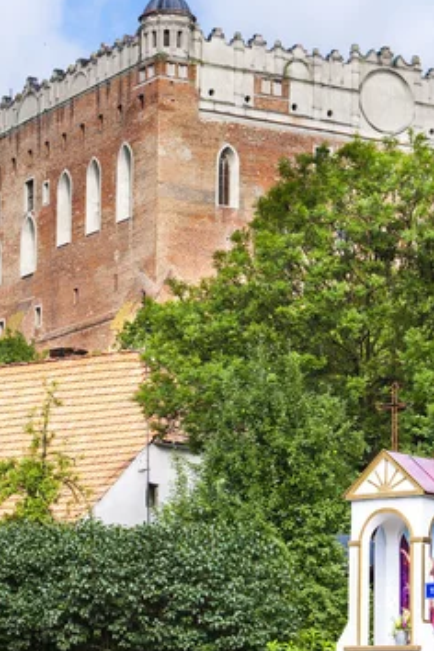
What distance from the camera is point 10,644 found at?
93.8ft

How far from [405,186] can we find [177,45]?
124 ft

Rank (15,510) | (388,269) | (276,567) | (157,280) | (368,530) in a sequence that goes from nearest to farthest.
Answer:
(368,530) < (276,567) < (15,510) < (388,269) < (157,280)

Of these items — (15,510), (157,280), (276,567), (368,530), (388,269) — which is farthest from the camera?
(157,280)

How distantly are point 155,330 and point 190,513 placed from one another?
12.1 metres

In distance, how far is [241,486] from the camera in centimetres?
3345

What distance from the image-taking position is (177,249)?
78.1 m

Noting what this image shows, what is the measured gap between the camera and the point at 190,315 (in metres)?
42.5

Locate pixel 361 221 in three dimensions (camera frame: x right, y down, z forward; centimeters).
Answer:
(293, -211, 4228)

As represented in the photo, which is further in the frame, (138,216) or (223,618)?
(138,216)

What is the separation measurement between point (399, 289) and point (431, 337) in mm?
1374

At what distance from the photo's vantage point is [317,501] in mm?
32872

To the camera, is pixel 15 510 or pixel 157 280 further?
pixel 157 280

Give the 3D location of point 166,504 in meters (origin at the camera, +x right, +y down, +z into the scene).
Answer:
(-0.82, 2.91, 33.85)

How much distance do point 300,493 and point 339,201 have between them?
37.2 feet

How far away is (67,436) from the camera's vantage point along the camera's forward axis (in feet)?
126

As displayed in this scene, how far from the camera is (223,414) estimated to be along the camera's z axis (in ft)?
112

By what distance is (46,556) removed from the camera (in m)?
28.6

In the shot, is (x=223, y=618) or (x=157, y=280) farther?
(x=157, y=280)

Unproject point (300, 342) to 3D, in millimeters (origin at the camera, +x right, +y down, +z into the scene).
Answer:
(1636, 342, 40741)

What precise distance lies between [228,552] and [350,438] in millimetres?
6838

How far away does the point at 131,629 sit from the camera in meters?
27.8

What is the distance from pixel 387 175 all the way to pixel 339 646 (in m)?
20.8
